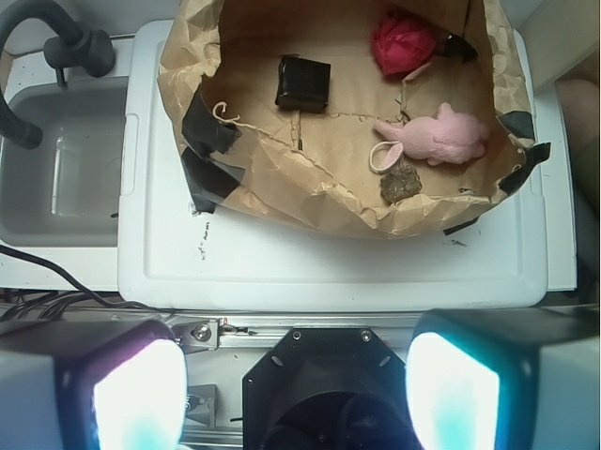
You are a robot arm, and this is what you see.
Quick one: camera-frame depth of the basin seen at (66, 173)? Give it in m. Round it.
0.39 metres
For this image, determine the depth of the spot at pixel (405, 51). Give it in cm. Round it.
26 centimetres
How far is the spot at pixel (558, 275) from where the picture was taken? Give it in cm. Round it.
28 centimetres
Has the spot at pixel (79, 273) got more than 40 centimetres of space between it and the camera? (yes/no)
No
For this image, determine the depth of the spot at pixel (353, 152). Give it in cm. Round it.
30 centimetres
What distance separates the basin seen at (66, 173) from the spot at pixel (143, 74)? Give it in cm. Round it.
18 centimetres
